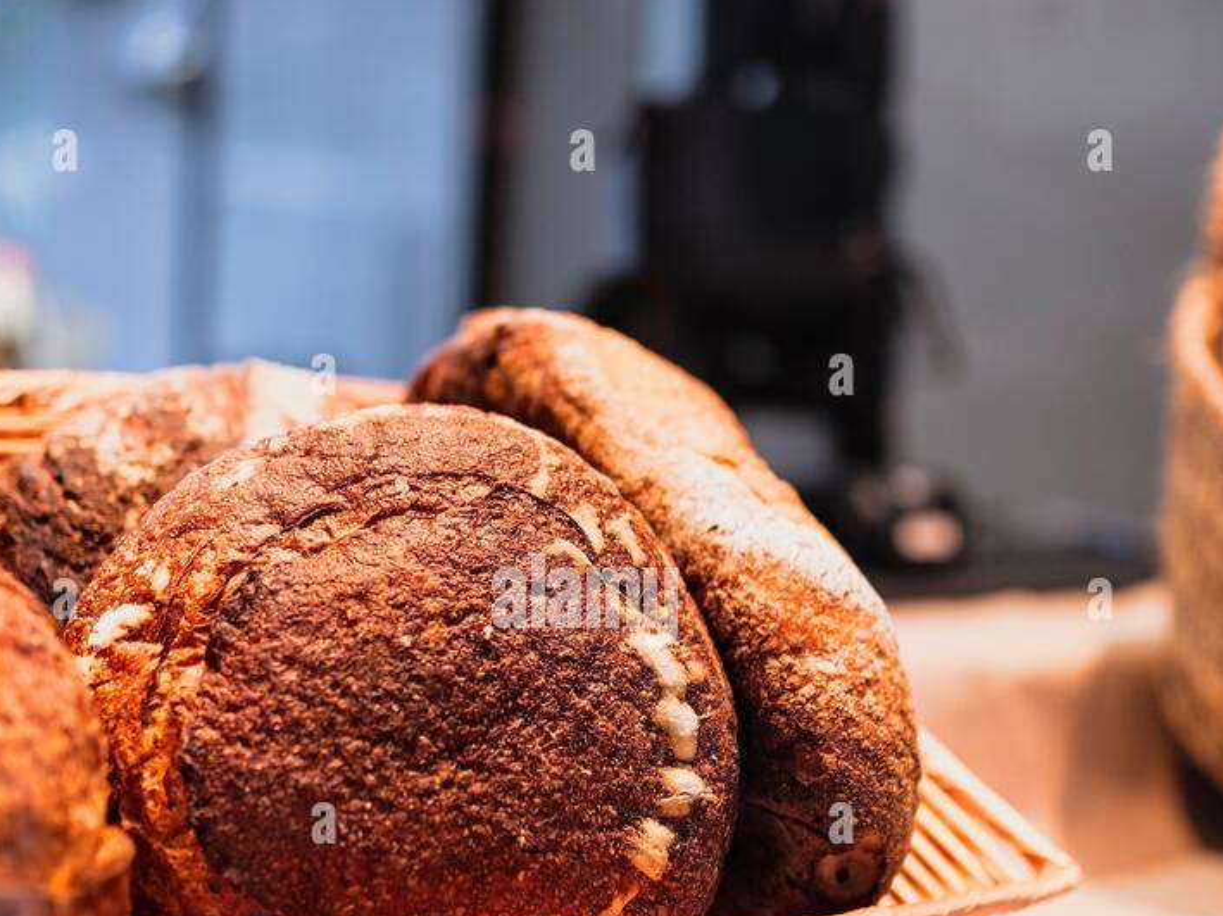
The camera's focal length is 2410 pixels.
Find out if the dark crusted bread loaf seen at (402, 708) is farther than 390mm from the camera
Yes

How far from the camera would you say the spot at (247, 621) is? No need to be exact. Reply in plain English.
The spot at (247, 621) is at a depth of 752mm.

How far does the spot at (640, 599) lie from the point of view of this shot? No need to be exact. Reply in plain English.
The depth of the spot at (640, 599) is 793mm.

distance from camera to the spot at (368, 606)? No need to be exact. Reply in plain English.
The distance from the camera to the spot at (368, 606) is 757mm.

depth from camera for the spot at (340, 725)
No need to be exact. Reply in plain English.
Along the camera's viewing axis, the spot at (340, 725) is 747mm out.

